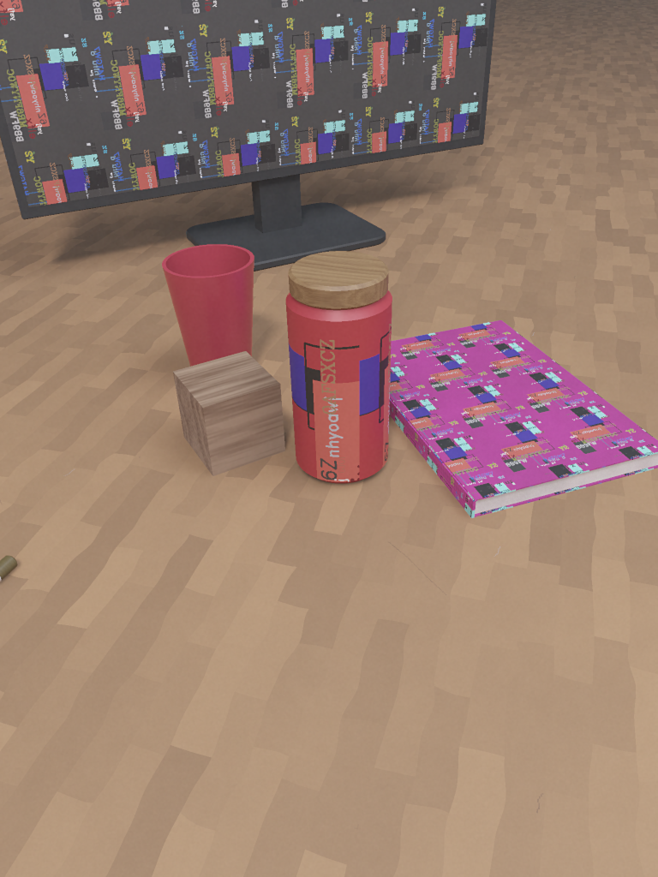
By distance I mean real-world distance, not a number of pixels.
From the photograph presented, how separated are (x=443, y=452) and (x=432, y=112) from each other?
0.600 metres

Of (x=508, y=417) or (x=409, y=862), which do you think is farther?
(x=508, y=417)

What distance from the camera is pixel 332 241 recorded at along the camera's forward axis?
0.876m

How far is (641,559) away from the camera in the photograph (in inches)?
17.04

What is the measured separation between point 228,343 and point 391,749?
35.4cm

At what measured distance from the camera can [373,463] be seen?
49.3 centimetres

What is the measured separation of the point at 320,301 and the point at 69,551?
0.221m

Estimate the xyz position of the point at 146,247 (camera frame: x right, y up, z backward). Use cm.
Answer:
(-22.9, 24.1, -90.4)

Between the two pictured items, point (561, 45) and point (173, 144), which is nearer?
point (173, 144)

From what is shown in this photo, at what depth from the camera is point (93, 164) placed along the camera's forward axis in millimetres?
764

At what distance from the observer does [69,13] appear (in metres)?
0.687

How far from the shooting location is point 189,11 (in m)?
0.734

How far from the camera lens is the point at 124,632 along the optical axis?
15.64 inches

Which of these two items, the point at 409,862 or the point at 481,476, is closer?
the point at 409,862

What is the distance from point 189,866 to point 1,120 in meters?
0.691

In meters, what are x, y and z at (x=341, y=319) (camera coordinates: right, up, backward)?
(0.007, 0.071, -0.424)

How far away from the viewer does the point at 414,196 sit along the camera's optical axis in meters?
1.051
